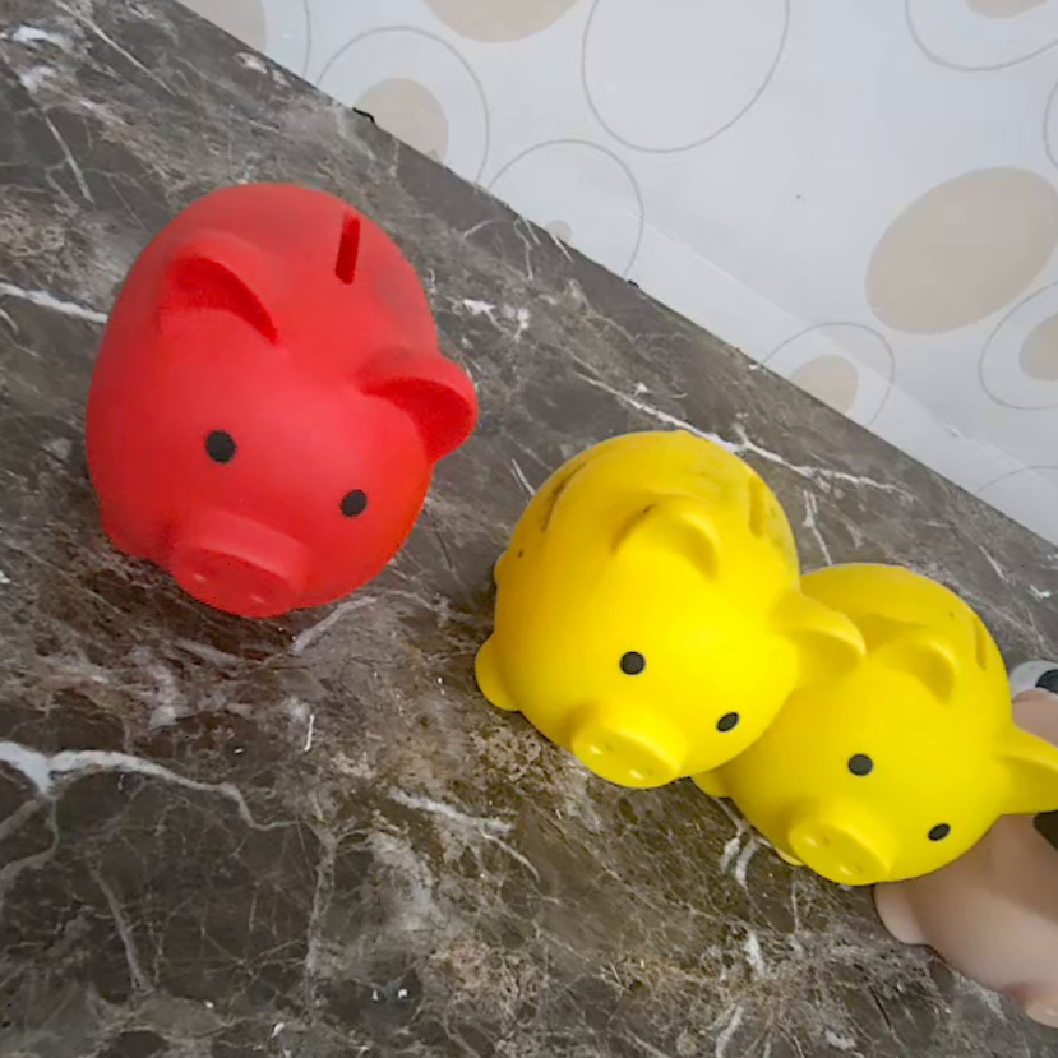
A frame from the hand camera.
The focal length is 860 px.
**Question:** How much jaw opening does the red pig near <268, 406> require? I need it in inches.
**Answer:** 3.7 in.

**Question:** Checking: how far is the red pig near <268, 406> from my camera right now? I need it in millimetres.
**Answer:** 208 mm.

